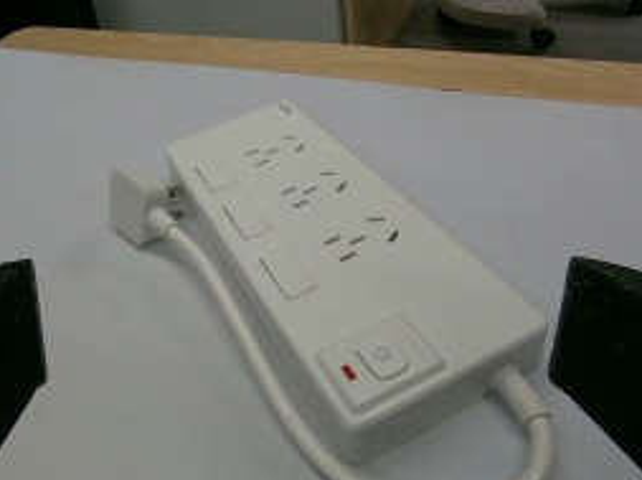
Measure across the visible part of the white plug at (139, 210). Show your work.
Physical span ≈ 3.9 cm
Endpoints: (139, 173), (139, 245)
Span in pixels = 245 − 173 = 72 px
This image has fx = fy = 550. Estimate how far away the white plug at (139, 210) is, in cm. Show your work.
Depth = focal length × physical span / span in pixels = 550 × 3.9 / 72 = 29.8 cm
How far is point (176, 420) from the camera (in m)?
0.222
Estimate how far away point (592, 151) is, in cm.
29.7
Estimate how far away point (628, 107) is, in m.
0.319
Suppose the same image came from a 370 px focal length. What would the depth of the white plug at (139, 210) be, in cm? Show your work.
Depth = focal length × physical span / span in pixels = 370 × 3.9 / 72 = 20.0 cm
